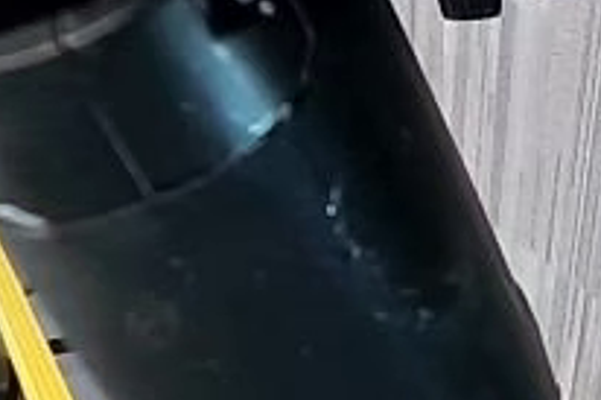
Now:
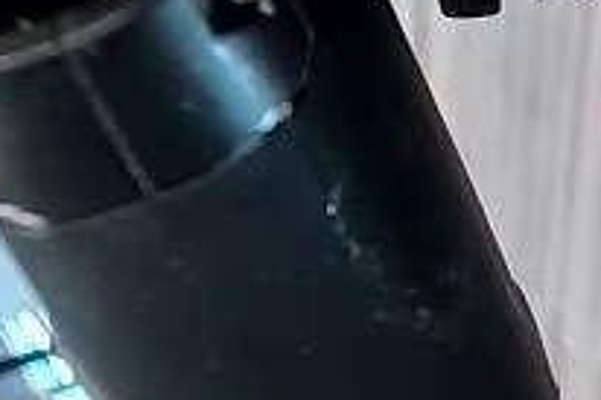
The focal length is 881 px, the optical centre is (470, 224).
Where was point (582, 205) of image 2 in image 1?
out of view
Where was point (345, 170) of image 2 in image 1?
on the gripper
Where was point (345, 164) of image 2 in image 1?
on the gripper
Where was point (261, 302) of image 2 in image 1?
on the gripper
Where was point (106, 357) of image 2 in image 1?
on the gripper
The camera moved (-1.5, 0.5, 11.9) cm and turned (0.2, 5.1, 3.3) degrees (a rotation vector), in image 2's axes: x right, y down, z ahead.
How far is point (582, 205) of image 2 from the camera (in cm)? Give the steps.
Same point in image 1: out of view, so can't triangulate
Depth by eye ≈ 93.5 cm
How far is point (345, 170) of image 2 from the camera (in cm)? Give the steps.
Same point in image 1: it moves with the camera, so can't triangulate
Depth by eye ≈ 6.3 cm
